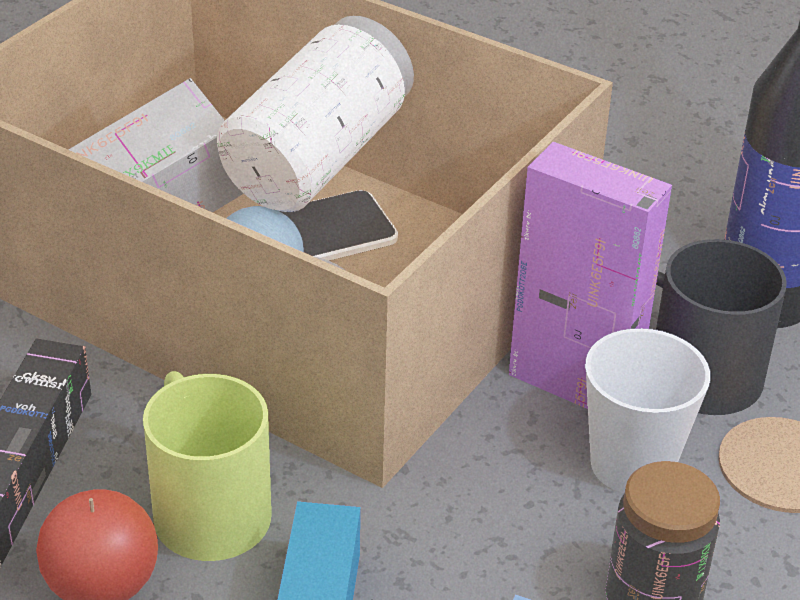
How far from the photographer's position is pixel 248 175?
1185 millimetres

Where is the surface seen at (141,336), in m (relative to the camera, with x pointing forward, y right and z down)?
(1.194, -0.186, 0.026)

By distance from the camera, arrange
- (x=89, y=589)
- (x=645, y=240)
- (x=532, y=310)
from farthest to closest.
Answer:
(x=532, y=310) > (x=645, y=240) > (x=89, y=589)

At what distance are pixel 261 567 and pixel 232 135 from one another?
30.5cm

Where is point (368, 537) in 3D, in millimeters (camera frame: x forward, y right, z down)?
(1095, -21, 157)

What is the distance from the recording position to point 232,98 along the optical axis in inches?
56.99

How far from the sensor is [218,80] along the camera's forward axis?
4.741ft

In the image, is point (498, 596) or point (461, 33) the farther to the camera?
point (461, 33)

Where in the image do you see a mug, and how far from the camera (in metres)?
(720, 332), 1.144 metres

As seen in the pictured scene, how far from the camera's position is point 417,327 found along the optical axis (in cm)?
107.8

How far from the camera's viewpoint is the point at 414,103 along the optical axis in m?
1.330

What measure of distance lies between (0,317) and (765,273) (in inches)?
22.46

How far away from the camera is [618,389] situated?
1147 millimetres

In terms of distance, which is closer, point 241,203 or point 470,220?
point 470,220

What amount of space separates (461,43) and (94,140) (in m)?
0.288

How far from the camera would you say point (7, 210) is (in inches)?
47.35

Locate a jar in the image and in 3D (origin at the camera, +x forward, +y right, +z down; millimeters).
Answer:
[315, 113], at (1163, -59, -131)

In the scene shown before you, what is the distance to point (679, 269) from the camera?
1197 mm

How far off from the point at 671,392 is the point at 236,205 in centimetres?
41.9
